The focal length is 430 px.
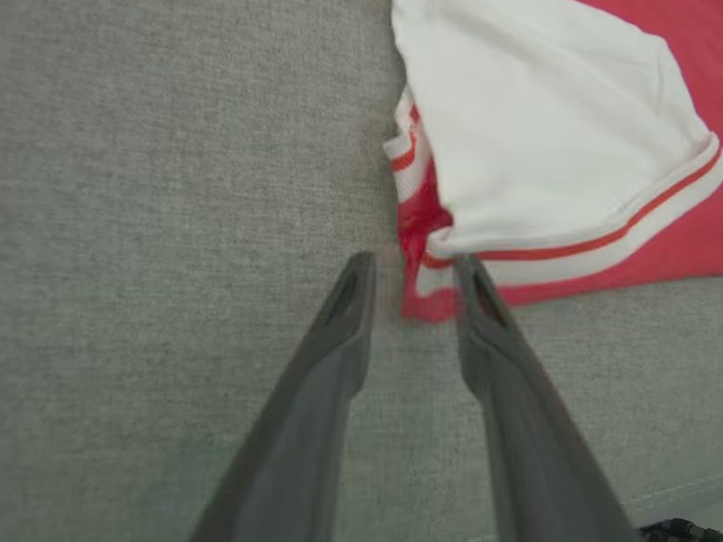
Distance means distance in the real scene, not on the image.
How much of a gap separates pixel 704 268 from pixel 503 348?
0.148m

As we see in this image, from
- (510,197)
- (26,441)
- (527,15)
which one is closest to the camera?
(26,441)

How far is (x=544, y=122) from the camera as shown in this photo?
0.141 meters

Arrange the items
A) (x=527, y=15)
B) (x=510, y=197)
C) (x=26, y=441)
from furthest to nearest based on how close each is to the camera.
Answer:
(x=527, y=15) > (x=510, y=197) > (x=26, y=441)

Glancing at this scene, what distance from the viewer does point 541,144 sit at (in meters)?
0.137

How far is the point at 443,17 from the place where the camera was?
140 mm

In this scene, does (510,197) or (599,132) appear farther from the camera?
(599,132)

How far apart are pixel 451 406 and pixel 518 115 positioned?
9.7cm

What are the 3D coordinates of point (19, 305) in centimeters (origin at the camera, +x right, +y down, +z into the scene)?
(-7.6, 0.8, 10.1)

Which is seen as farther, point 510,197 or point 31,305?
point 510,197

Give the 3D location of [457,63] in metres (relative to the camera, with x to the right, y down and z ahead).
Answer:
(0.032, -0.071, 0.139)

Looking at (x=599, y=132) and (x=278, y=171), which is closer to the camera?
(x=278, y=171)

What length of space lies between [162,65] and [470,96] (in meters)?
0.092

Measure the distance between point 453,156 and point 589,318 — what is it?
0.077m

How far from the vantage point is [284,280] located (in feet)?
0.388

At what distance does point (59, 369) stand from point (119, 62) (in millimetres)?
78

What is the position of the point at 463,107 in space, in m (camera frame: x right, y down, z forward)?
(0.033, -0.053, 0.133)

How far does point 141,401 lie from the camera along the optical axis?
0.106 metres

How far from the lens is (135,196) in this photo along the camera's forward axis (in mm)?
111

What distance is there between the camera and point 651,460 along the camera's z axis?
0.150m

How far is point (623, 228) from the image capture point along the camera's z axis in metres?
0.131

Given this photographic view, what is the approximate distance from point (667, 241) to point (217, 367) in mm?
161

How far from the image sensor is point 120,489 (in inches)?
4.07
